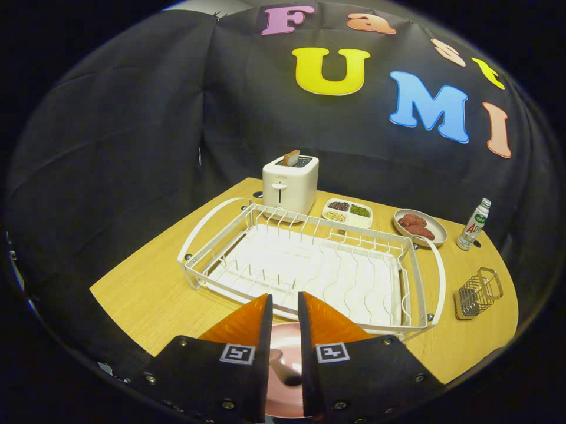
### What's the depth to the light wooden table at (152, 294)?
267 millimeters.

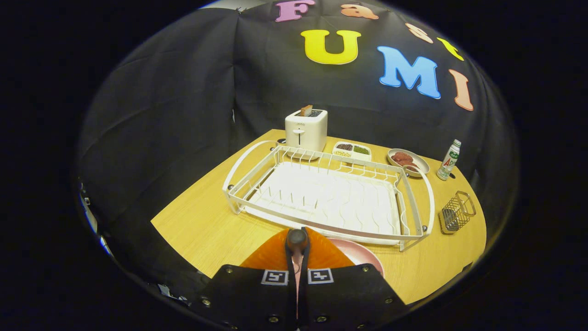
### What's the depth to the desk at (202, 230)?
252 millimeters.

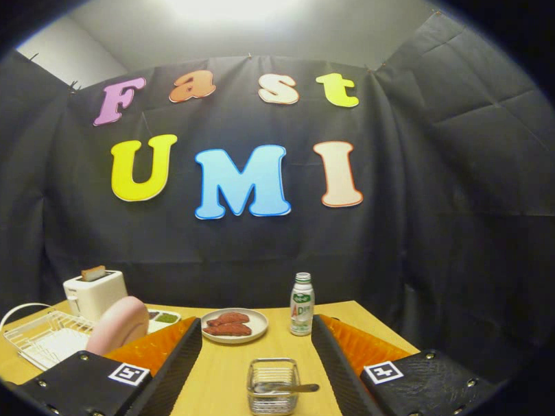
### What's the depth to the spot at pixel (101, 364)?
48 millimeters.

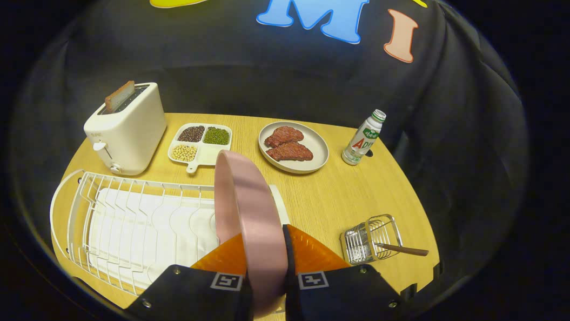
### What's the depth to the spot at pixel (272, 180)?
407 millimeters.

